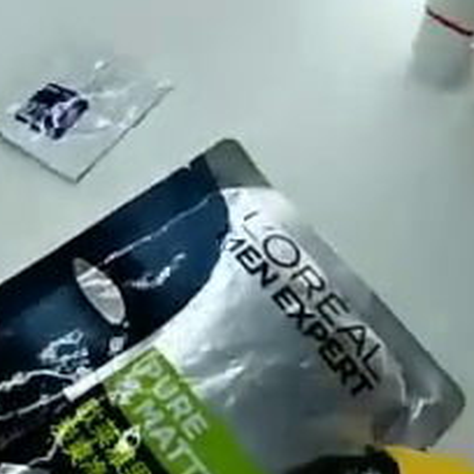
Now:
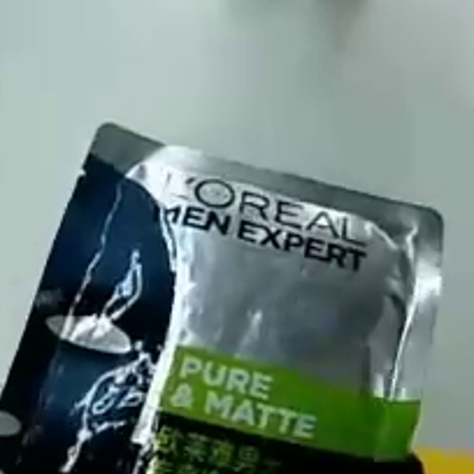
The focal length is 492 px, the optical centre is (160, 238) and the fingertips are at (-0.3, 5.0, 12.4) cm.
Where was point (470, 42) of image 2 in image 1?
out of view
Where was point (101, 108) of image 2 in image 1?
[241, 130]
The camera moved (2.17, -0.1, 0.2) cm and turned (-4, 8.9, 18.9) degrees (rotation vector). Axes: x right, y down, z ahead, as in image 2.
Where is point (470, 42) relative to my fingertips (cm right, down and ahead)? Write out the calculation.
Same point in image 1: out of view, so can't triangulate
Depth ~ 19.3 cm
Right of the camera ~ 15.3 cm
Down from the camera ~ -9.6 cm
Offset = (right, down, depth) - fingertips = (15.3, -9.6, 19.3) - (-0.3, 5.0, 12.4) = (15.6, -14.6, 6.9) cm
Between the fingers? no
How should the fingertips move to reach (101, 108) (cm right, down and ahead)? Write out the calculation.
Same point in image 1: (241, 130)
Lens distortion: too large to triangulate
Depth ~ 17.4 cm
Right of the camera ~ -2.2 cm
Down from the camera ~ -4.7 cm
Offset = (right, down, depth) - fingertips = (-2.2, -4.7, 17.4) - (-0.3, 5.0, 12.4) = (-1.9, -9.7, 5.0) cm
Between the fingers? no
